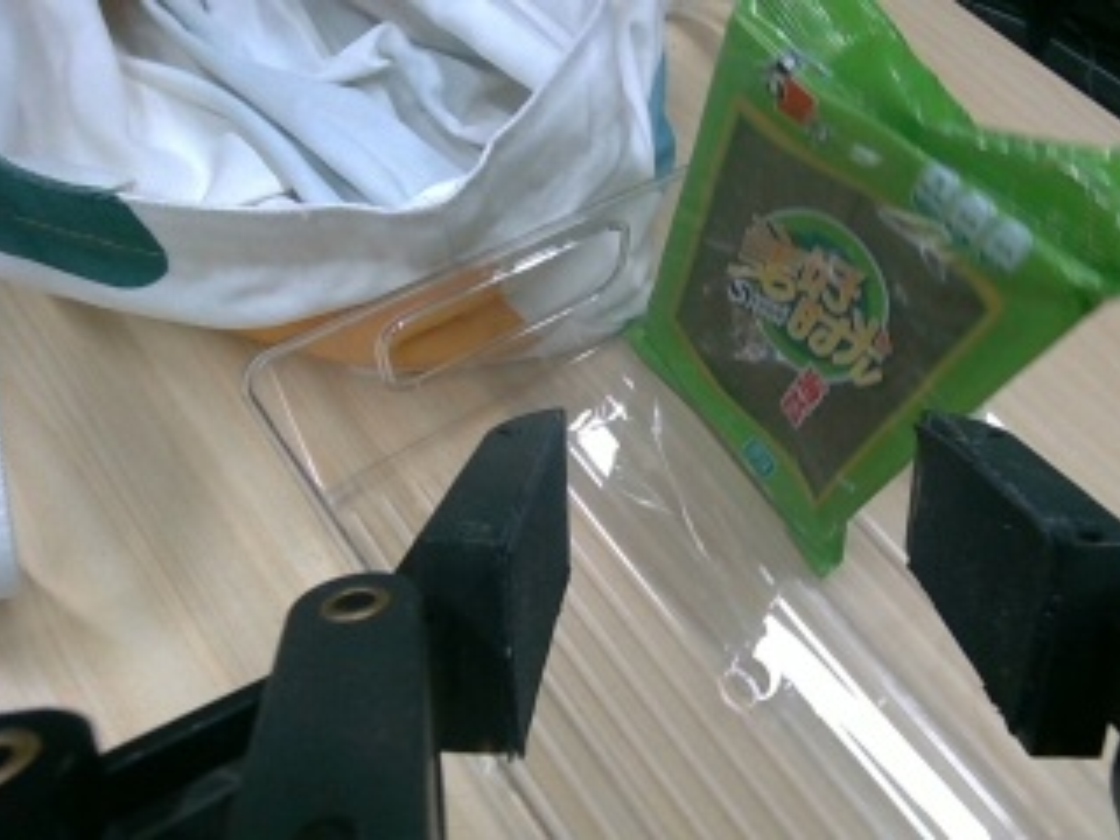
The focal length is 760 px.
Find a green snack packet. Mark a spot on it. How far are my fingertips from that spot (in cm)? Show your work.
Where the fingertips would meet: at (734, 463), depth: about 11.2 cm
Green snack packet: at (901, 243), depth: about 18.0 cm
Ahead = object depth - fingertip depth = 18.0 - 11.2 = 6.8 cm
Right of the fingertips: about 4.5 cm
Down from the fingertips: about -4.8 cm
Distance = sqrt(ahead^2 + right^2 + down^2) = sqrt(6.8^2 + 4.5^2 + (-4.8)^2) = 9.5 cm
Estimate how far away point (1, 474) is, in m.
0.183
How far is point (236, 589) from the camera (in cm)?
22.5
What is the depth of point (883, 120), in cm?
17.0
